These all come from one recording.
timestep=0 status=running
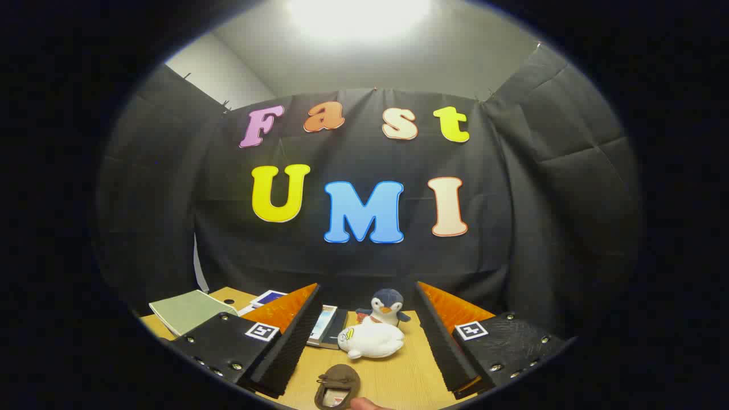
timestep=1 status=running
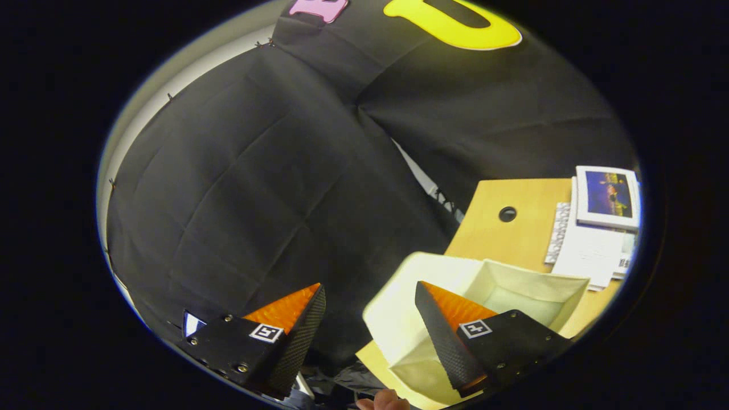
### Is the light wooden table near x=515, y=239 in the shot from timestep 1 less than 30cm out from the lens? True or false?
false

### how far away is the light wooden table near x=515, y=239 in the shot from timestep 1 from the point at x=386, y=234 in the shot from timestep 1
About 55cm, straight-line.

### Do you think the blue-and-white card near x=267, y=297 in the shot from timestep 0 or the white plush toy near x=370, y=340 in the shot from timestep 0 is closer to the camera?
The white plush toy is in front.

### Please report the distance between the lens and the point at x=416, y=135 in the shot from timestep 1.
That's 72cm.

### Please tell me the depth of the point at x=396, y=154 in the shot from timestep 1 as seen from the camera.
It's 85cm away.

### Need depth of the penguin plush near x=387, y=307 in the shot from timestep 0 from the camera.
That's 49cm.

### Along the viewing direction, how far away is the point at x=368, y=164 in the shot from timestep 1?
Somewhere near 80cm.

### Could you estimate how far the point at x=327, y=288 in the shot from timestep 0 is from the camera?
It's roughly 81cm from the lens.

